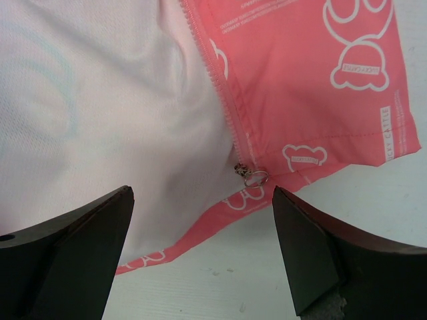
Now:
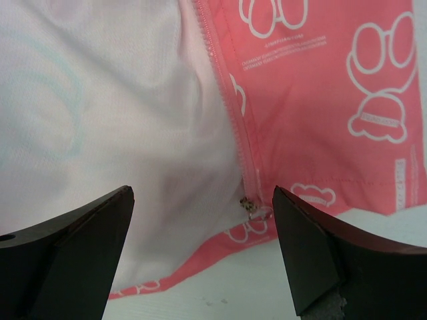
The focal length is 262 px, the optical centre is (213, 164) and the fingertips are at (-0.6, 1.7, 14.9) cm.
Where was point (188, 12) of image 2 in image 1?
out of view
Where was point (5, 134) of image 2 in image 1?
[3, 122]
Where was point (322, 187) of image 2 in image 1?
[313, 146]
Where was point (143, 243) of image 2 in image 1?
[144, 216]
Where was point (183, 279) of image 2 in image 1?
[187, 249]
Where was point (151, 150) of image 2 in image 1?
[143, 124]
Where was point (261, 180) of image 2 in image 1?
[252, 144]
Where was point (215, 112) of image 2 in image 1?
[199, 78]
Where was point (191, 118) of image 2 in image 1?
[177, 86]
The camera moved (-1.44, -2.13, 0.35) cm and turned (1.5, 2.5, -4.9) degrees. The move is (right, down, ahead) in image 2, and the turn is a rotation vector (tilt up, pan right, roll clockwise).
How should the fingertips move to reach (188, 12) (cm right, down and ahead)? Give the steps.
Match in image 1: out of view, so can't triangulate
Depth by eye: about 17.1 cm
Right of the camera = (x - centre x) * depth / focal length = (188 - 213) * 17.1 / 262 = -1.6 cm
Down from the camera = (y - centre y) * depth / focal length = (12 - 164) * 17.1 / 262 = -9.9 cm
Offset = (right, down, depth) - fingertips = (-1.6, -9.9, 17.1) - (-0.6, 1.7, 14.9) = (-1.0, -11.6, 2.2) cm
Between the fingers? no
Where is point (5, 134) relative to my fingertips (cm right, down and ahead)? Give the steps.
Match in image 1: (3, 122)
Lens distortion: small
With the camera's turn undone = (3, 122) rotated by (-1.5, -2.5, 4.9) degrees = (-11, 109)
Parallax in y = 109 - 134 = -25 px
Pixels from centre = 109 - 164 = -55 px
Depth = (focal length * move down - pixels from centre * move ahead) / parallax = (262 * (-2.13) - (-55) * 0.35) / (-25) = (-558.06 - (-19.25)) / (-25) = -538.81 / (-25) = 21.6 cm
Right of the camera: about -17.5 cm
Down from the camera: about -2.5 cm
Offset = (right, down, depth) - fingertips = (-17.5, -2.5, 21.6) - (-0.6, 1.7, 14.9) = (-16.9, -4.2, 6.7) cm
Between the fingers? no
